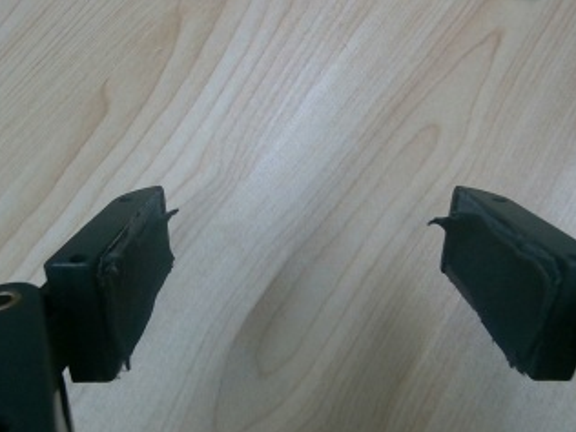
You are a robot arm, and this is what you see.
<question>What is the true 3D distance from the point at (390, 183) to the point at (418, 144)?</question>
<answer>18 millimeters</answer>
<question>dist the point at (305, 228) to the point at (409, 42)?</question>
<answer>87 millimeters</answer>
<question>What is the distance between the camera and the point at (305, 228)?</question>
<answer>139 millimeters</answer>
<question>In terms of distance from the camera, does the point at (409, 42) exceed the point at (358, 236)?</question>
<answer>yes</answer>
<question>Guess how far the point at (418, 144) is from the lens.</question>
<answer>143 millimeters</answer>
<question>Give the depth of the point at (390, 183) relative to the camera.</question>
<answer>140 millimeters</answer>
